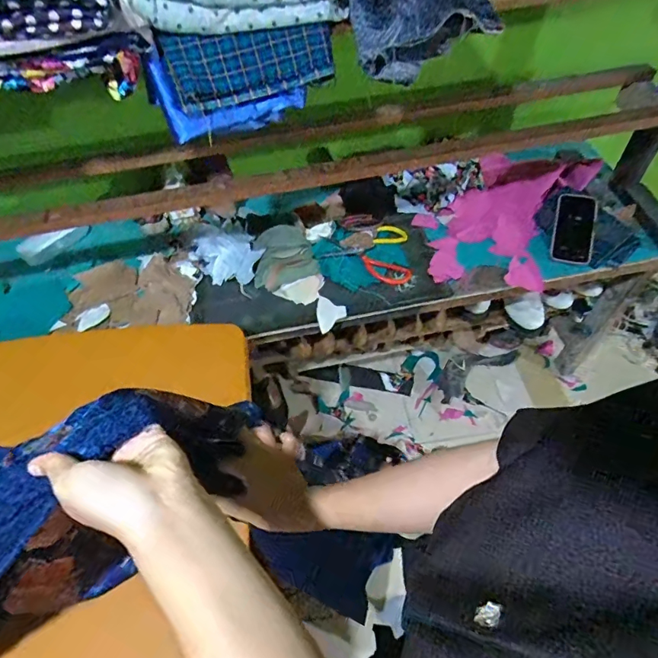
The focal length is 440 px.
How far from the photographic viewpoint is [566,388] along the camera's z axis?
141.2 cm

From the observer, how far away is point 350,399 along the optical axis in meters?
1.495

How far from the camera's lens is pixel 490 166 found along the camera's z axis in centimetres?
99.8

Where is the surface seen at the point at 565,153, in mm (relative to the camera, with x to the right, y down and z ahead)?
(523, -388, 979)

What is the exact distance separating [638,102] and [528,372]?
0.835 meters

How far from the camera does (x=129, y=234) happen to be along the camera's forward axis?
104.6 cm

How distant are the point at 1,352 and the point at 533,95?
113.1 cm

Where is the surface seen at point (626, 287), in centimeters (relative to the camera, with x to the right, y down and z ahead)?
(73.4, -10.2, 109.2)

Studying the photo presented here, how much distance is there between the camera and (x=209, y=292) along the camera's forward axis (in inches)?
37.82

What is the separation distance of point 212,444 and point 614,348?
1.497m

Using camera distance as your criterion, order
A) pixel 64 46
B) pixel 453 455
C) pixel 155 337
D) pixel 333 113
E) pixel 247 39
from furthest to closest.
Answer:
pixel 333 113
pixel 155 337
pixel 247 39
pixel 64 46
pixel 453 455

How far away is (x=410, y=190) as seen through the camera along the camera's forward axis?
3.523 feet

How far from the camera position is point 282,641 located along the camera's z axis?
26.2cm

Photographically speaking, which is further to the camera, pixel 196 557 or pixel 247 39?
pixel 247 39

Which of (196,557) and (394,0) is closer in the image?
(196,557)

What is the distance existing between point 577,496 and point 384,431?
120.6 cm

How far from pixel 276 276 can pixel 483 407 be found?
86.9 cm

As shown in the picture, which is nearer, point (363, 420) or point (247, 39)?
point (247, 39)

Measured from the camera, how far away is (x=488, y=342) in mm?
1585

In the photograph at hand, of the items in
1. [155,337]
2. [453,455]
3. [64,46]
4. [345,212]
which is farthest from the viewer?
[345,212]

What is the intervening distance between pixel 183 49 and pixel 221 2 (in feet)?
0.224

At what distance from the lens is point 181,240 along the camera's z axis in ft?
3.545

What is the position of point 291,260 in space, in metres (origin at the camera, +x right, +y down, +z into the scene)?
(-0.081, -0.148, 0.951)
